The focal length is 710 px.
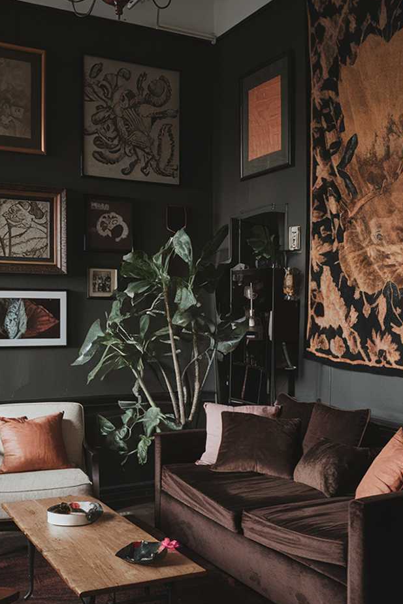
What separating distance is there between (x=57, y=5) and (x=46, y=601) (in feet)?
13.5

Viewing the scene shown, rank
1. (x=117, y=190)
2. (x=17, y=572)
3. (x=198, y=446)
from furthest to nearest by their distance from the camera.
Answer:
(x=117, y=190) → (x=198, y=446) → (x=17, y=572)

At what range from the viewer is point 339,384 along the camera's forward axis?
14.7ft

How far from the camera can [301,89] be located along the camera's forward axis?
16.1 ft

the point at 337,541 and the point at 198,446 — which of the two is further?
the point at 198,446

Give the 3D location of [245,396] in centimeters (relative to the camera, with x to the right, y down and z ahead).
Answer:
(34, 73, 543)

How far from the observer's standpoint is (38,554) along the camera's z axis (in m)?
4.30

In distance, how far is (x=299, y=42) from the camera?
495 cm

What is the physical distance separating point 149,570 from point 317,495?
1229mm

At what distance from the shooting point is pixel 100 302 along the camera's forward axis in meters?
5.46

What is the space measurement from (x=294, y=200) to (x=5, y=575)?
3.04 metres

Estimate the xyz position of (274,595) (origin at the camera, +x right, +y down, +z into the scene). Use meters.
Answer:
(0.35, 1.40, 3.31)

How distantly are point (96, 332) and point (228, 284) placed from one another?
4.31 feet

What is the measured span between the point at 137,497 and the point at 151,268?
6.07 feet

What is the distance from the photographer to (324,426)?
4034mm

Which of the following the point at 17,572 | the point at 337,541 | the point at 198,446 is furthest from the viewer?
the point at 198,446

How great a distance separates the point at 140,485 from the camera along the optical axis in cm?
555

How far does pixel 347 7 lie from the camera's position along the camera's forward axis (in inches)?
174

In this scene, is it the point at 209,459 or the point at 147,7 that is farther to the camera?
the point at 147,7

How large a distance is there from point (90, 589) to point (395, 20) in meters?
3.37

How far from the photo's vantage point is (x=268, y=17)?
530 centimetres

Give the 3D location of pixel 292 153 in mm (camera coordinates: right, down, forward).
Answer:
(631, -1032, 4986)

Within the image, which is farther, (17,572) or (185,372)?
(185,372)
